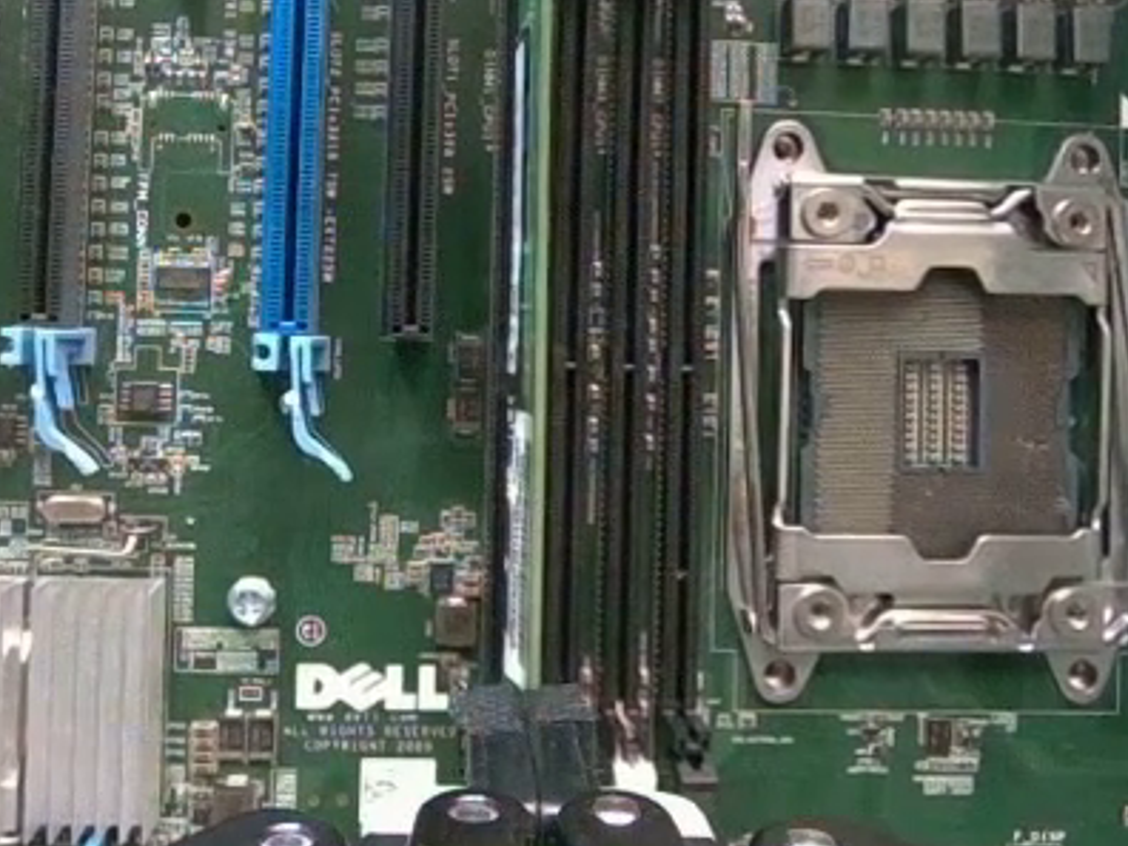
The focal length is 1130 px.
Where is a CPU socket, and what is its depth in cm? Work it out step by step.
Position in the image: (938, 431)
Opposite edges: (942, 180), (942, 650)
Size in the image = 650 - 180 = 470 px
True size: about 8.3 cm
Distance = focal length * true size / size in the image = 1130 * 8.3 / 470 = 20.0 cm
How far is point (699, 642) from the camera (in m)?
0.198
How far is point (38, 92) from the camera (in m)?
0.189
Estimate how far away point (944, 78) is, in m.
0.206
